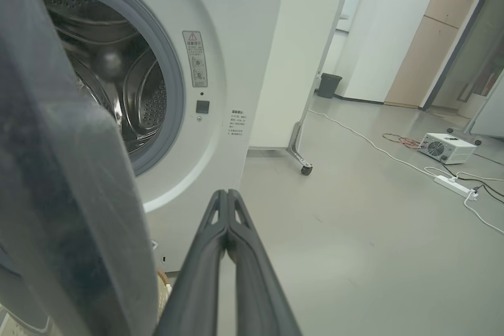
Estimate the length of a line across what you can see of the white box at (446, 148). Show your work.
True span: about 36.4 cm
Edges: (421, 139), (468, 157)
Span in the image = sqrt((468 - 421)^2 + (157 - 139)^2) = 50 px
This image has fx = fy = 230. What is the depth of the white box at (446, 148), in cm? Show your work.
Distance = focal length * true span / span in the image = 230 * 36.4 / 50 = 167.4 cm
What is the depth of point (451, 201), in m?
1.187
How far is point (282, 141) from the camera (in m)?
1.300
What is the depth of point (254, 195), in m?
0.997
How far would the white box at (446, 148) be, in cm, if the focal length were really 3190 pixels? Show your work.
Distance = focal length * true span / span in the image = 3190 * 36.4 / 50 = 2322.3 cm
